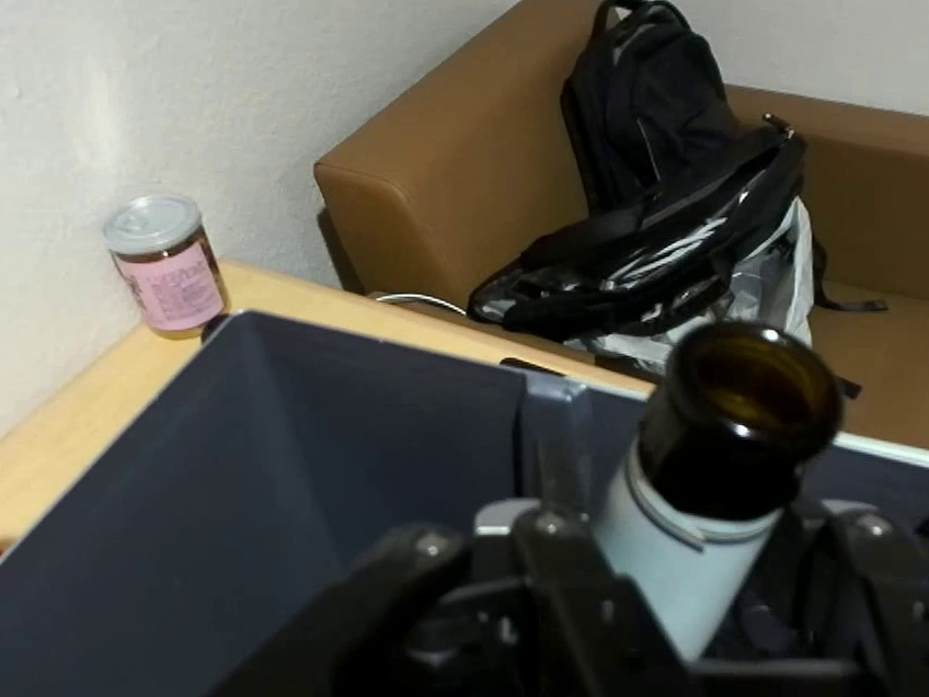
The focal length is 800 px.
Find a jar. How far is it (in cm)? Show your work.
Pixel: (155, 233)
Opposite edges: (144, 197), (189, 337)
Apparent span = √((189 - 144)² + (337 - 197)²) = 147 px
Real span ≈ 13.5 cm
Distance = focal length · real span / apparent span = 800 · 13.5 / 147 = 73.5 cm
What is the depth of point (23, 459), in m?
0.687
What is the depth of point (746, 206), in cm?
80.4
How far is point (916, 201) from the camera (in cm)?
114.9
